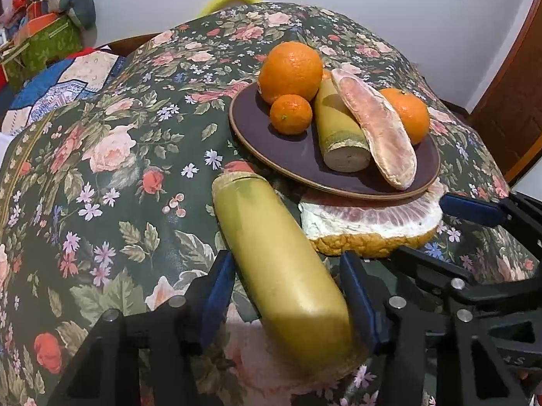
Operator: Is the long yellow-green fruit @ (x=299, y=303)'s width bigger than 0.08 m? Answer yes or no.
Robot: No
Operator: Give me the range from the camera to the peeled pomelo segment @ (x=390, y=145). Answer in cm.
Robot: About 14.8 cm
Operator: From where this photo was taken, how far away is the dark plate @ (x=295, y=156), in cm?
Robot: About 16.9 cm
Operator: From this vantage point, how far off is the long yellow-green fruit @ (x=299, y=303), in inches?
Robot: About 3.5 in
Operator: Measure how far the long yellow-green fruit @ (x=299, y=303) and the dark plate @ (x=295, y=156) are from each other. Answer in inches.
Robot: About 4.2 in
